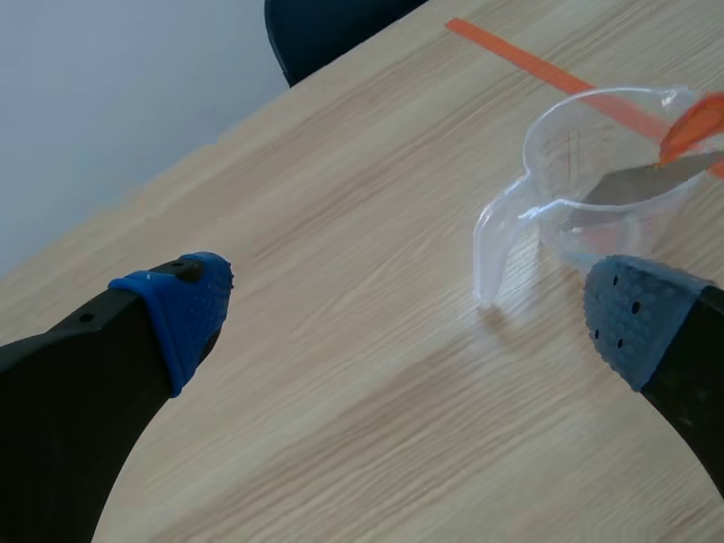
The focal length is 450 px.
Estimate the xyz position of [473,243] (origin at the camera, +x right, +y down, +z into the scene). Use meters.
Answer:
(0.083, -0.028, 0.343)

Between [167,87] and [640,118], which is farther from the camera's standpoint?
[167,87]

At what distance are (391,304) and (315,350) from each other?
0.067 m

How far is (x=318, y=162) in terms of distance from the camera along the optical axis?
0.453 meters

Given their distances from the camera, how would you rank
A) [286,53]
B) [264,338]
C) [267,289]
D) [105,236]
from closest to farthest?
[264,338] < [267,289] < [105,236] < [286,53]

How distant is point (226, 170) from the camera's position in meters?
0.497

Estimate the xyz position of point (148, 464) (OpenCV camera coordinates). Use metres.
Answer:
(-0.161, 0.138, 0.328)

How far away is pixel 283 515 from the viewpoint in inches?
10.97

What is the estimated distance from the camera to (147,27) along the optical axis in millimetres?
661

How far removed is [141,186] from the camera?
53.6 cm

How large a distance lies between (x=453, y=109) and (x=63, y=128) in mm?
622

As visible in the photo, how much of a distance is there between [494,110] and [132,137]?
0.606m

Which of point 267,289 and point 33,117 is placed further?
point 33,117

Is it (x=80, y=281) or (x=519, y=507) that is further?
(x=80, y=281)

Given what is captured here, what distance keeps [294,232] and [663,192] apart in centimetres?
28.5

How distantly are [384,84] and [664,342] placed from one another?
46.6cm

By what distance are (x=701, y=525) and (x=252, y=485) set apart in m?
0.253

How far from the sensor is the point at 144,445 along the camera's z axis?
1.108ft

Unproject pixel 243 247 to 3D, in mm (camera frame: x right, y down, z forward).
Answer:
(-115, -31, 421)

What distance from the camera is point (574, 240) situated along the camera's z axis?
0.271 m

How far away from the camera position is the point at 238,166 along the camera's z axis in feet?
1.616

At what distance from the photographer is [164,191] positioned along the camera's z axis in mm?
514

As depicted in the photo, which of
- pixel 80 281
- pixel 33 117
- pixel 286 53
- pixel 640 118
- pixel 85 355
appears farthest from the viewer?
pixel 33 117
